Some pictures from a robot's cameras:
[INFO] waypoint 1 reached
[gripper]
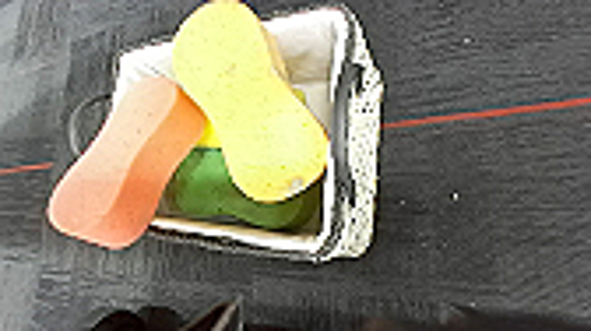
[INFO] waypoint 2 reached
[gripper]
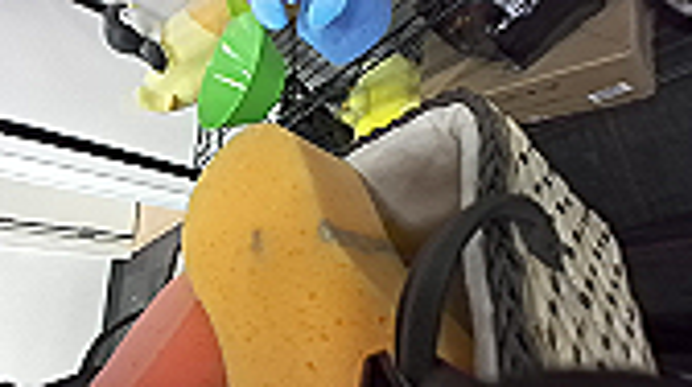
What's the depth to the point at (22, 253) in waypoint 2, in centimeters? 246 centimetres.
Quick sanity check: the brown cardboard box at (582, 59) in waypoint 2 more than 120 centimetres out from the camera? No.
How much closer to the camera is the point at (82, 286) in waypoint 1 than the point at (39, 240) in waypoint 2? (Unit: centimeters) 180 centimetres.
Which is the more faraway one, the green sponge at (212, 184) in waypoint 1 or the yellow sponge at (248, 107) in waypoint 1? The green sponge.
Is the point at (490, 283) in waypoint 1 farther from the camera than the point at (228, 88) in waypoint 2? No.
